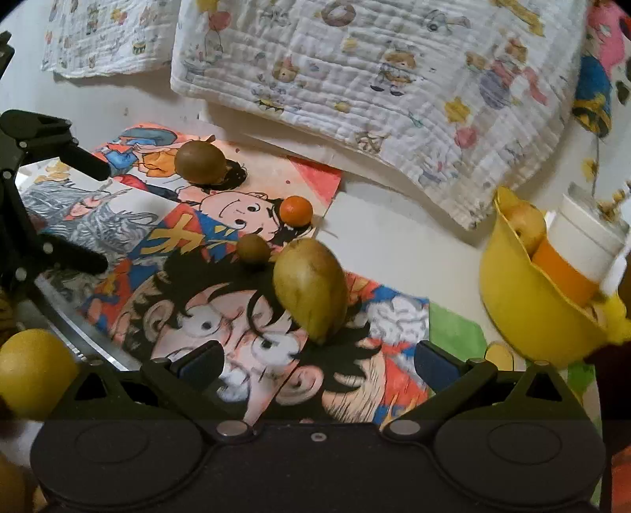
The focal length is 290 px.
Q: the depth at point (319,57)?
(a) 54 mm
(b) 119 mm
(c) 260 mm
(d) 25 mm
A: c
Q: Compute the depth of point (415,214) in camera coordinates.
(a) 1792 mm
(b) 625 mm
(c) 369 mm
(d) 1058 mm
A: c
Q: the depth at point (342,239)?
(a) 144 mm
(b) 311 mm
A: b
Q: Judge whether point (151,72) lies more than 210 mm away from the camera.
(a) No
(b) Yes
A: b
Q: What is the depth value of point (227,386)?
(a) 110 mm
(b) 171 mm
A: b
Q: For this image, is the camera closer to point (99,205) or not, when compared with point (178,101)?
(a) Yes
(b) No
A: a
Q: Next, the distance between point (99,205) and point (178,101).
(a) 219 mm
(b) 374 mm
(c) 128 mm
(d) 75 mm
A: a
